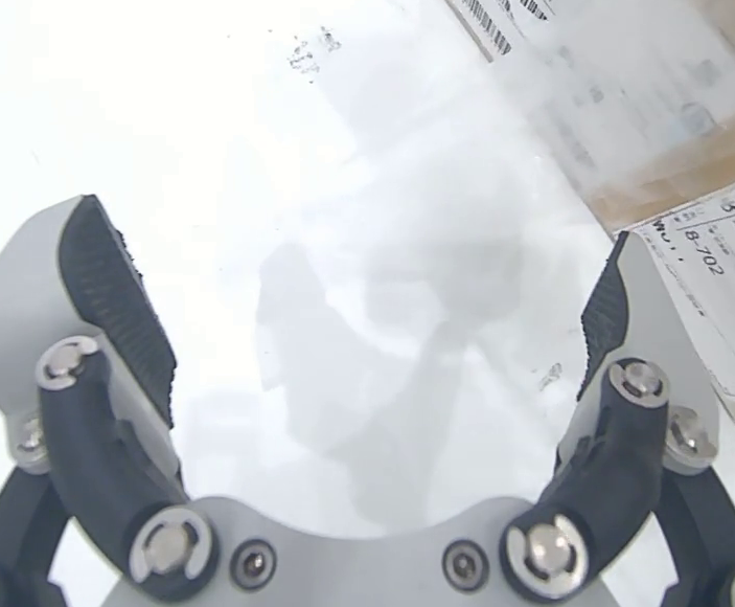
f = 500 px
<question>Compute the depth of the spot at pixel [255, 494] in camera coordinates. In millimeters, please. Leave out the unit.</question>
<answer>207</answer>
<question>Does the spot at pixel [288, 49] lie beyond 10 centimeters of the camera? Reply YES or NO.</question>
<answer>YES</answer>
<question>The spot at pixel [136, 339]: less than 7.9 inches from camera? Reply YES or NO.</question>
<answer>YES</answer>
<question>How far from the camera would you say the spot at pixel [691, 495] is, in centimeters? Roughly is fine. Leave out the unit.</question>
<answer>8</answer>
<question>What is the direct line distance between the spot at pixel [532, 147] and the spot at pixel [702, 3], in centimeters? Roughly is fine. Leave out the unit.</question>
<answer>10</answer>
